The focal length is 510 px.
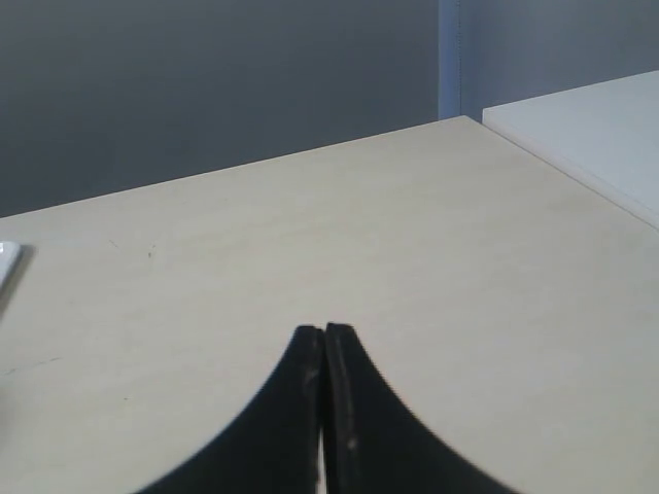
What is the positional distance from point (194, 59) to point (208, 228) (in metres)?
0.405

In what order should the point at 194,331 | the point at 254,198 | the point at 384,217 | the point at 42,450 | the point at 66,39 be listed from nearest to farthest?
the point at 42,450 < the point at 194,331 < the point at 384,217 < the point at 254,198 < the point at 66,39

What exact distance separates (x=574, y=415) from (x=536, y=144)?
0.382m

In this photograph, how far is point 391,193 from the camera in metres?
0.568

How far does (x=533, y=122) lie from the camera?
65.4 centimetres

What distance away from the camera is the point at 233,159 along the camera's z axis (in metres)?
0.925

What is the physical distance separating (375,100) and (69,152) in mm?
538

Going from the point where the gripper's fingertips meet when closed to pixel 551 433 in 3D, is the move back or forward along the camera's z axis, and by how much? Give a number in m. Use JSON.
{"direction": "forward", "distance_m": 0.179}

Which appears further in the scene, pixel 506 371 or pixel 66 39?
pixel 66 39

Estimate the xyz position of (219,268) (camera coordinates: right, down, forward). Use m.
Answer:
(-0.104, 0.040, 0.486)

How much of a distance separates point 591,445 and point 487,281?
0.500ft

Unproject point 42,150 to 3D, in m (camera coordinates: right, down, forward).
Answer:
(-0.470, -0.124, 0.844)

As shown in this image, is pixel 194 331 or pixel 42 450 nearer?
pixel 42 450

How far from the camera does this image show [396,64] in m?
0.917

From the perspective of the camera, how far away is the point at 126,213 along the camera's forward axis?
23.78 inches

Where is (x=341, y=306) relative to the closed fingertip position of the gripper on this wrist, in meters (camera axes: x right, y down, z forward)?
(0.011, 0.034, 0.297)

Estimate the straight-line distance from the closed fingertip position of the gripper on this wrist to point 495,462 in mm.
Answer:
219

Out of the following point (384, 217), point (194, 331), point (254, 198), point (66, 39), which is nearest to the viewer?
point (194, 331)

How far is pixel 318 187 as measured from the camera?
0.602 m

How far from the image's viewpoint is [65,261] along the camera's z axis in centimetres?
52.8

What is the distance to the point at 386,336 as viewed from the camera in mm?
381

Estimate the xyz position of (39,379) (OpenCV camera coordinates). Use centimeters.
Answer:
(-21.9, 11.6, 38.8)

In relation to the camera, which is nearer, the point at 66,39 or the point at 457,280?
the point at 457,280

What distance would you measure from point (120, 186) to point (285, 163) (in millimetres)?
385

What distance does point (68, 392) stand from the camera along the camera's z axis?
37.3 cm

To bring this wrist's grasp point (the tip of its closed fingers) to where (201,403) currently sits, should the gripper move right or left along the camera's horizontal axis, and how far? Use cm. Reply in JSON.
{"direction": "left", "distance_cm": 8.6}

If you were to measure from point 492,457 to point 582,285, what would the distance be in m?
0.176
